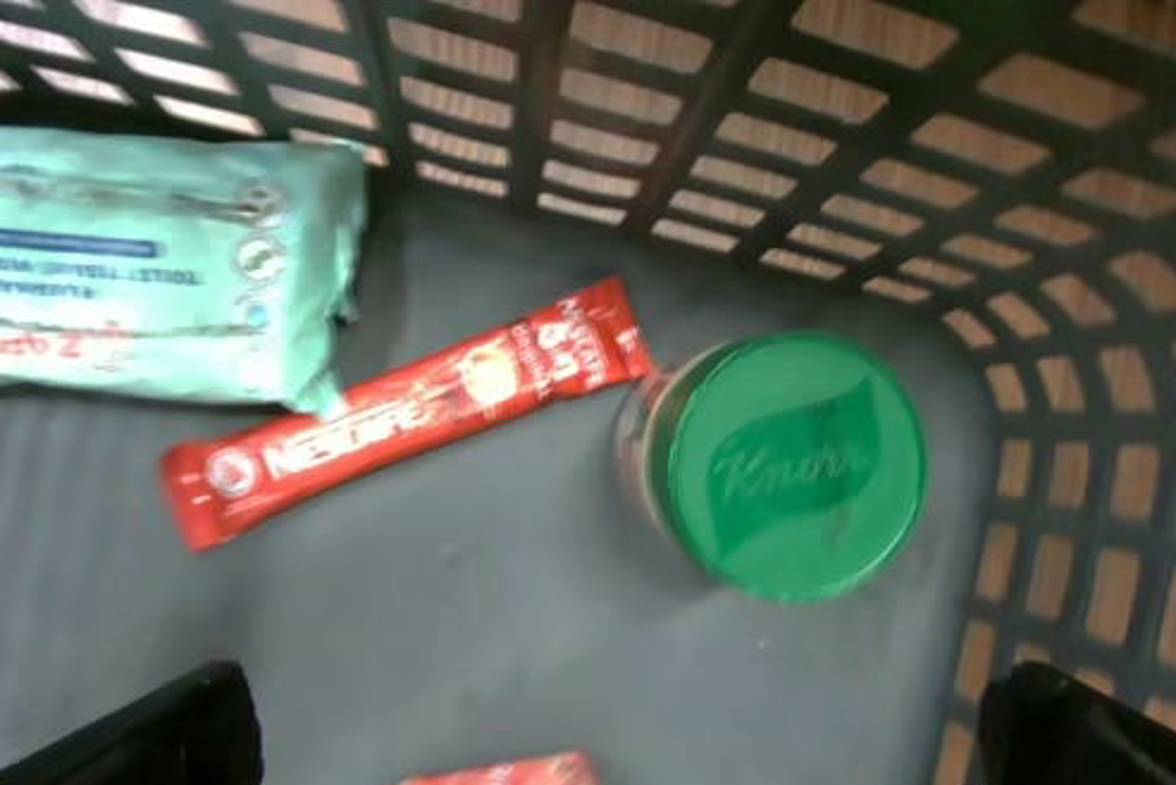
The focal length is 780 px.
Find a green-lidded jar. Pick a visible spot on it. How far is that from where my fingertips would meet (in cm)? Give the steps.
Where the fingertips would meet: pixel (624, 705), depth: about 9.5 cm
Green-lidded jar: pixel (769, 442), depth: about 18.1 cm
Forward = object depth - fingertip depth = 18.1 - 9.5 = 8.6 cm
Right of the fingertips: about 3.3 cm
Down from the fingertips: about -3.1 cm
Straight-line distance = sqrt(forward^2 + right^2 + down^2) = sqrt(8.6^2 + 3.3^2 + (-3.1)^2) = 9.7 cm
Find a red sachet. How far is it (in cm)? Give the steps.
Position in the image: (568, 349)
Edge pixels: (172, 504), (634, 322)
Apparent span = sqrt((634 - 172)^2 + (504 - 322)^2) = 497 px
Actual span: about 15.1 cm
Depth = focal length * actual span / apparent span = 780 * 15.1 / 497 = 23.7 cm
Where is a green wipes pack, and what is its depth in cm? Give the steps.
Position in the image: (130, 263)
Edge pixels: (91, 388), (118, 136)
Apparent span = sqrt((118 - 91)^2 + (388 - 136)^2) = 253 px
Actual span: about 6.8 cm
Depth = focal length * actual span / apparent span = 780 * 6.8 / 253 = 21.0 cm
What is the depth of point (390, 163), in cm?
22.4
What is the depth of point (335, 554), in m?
0.248
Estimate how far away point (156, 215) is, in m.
0.207
